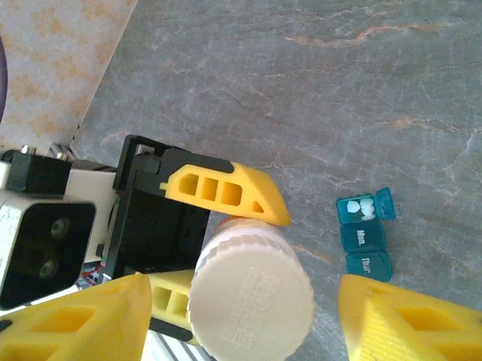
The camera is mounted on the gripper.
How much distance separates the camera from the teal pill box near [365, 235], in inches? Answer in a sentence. From the viewpoint of this photo, the teal pill box near [365, 235] is 11.4 inches away.
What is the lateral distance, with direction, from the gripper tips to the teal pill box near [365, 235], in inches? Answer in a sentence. To line the gripper up with the teal pill box near [365, 235], it needs to move 4.7 inches right.
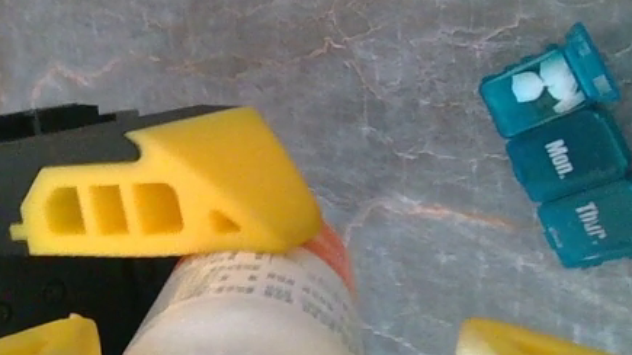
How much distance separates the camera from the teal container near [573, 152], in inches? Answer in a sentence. From the viewpoint of this photo, the teal container near [573, 152] is 8.7 inches away.
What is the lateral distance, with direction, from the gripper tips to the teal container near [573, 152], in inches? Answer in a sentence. To line the gripper up with the teal container near [573, 152], it needs to move 4.5 inches right.
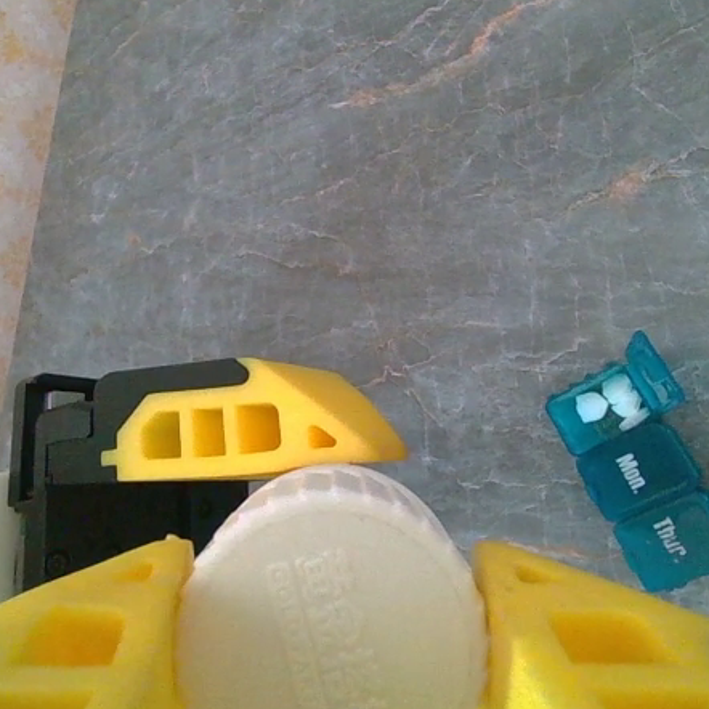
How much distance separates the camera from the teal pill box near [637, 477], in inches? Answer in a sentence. From the viewpoint of this photo, the teal pill box near [637, 477] is 9.7 inches away.
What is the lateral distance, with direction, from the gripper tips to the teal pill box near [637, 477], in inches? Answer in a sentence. To line the gripper up with the teal pill box near [637, 477], it needs to move 4.6 inches right.
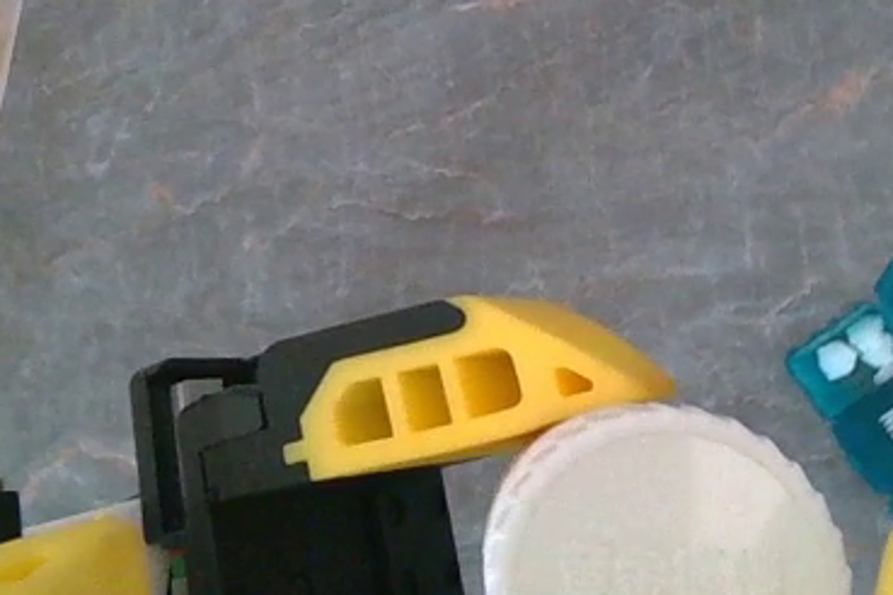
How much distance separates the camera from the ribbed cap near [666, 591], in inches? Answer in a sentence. From the viewpoint of this photo, the ribbed cap near [666, 591] is 4.1 inches away.
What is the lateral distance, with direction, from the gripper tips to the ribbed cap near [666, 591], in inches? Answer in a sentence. To line the gripper up with the ribbed cap near [666, 591], it needs to move 0.7 inches right.
